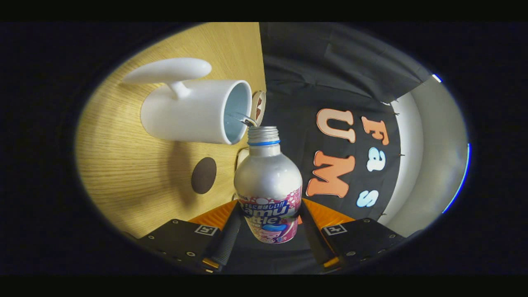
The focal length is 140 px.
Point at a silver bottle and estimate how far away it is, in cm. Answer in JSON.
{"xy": [267, 173], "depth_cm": 10.5}
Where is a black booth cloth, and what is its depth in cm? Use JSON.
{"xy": [330, 82], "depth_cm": 74.0}
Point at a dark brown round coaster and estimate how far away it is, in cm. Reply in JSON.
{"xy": [203, 175], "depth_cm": 27.9}
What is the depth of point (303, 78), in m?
0.755
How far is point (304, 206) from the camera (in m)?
0.127
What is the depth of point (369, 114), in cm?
76.3
